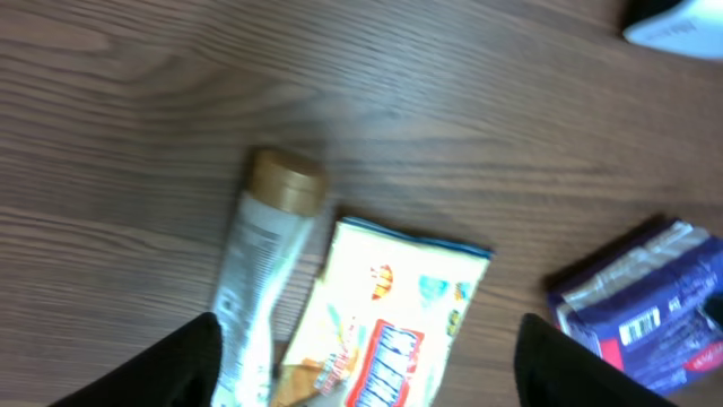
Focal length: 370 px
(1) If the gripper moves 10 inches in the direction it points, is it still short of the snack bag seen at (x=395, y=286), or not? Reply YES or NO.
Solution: NO
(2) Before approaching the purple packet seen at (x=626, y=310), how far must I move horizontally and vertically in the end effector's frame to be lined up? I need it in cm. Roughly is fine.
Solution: Right 20 centimeters, down 12 centimeters
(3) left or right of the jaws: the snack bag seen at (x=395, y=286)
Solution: Right
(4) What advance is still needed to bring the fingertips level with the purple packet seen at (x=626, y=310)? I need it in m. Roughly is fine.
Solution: Approximately 0.14 meters
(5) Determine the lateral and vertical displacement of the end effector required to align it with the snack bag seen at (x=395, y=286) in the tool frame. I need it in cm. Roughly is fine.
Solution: Right 2 centimeters, down 10 centimeters
